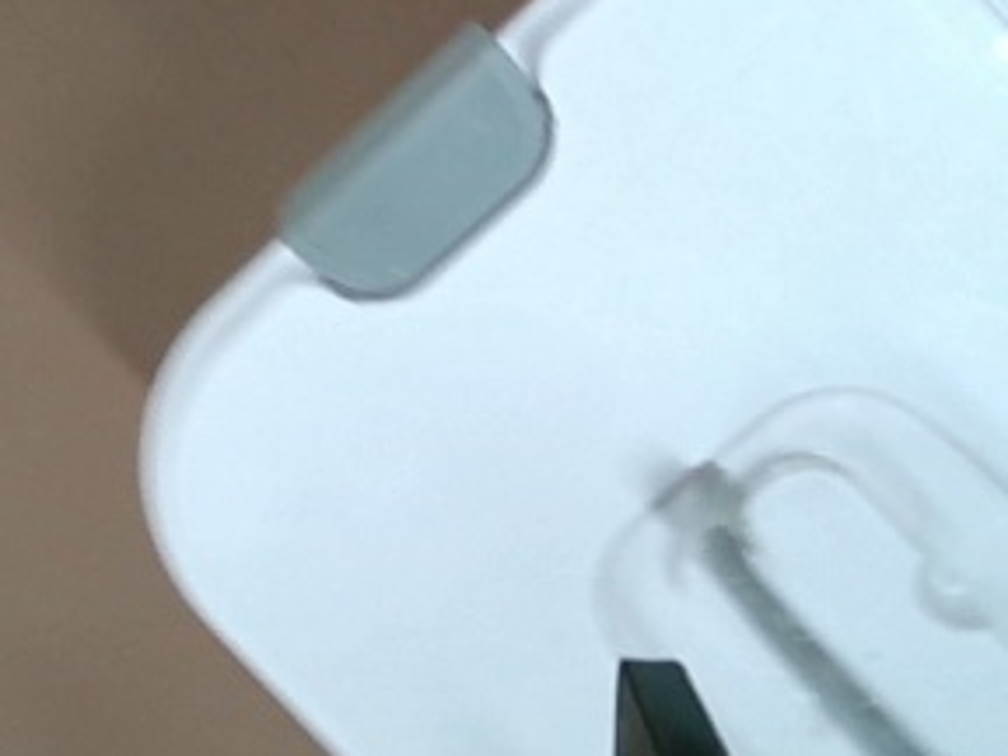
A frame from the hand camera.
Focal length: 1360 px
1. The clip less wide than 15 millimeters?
No.
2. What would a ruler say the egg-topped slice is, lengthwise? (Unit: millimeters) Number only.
Not in frame.
